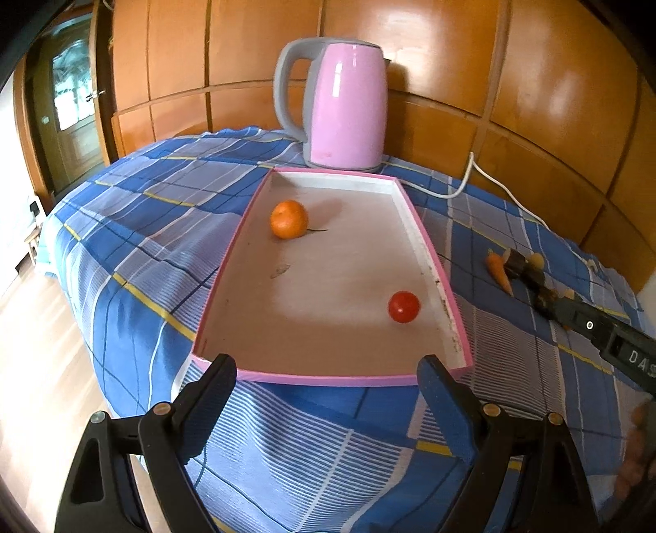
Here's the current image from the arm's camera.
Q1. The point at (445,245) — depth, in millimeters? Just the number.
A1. 285

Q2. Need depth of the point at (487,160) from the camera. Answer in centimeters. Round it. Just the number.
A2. 42

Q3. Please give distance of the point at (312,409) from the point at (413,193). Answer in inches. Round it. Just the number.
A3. 14

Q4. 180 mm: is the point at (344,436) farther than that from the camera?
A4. No.

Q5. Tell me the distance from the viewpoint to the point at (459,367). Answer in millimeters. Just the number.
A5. 155

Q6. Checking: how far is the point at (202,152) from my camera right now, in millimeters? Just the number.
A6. 496

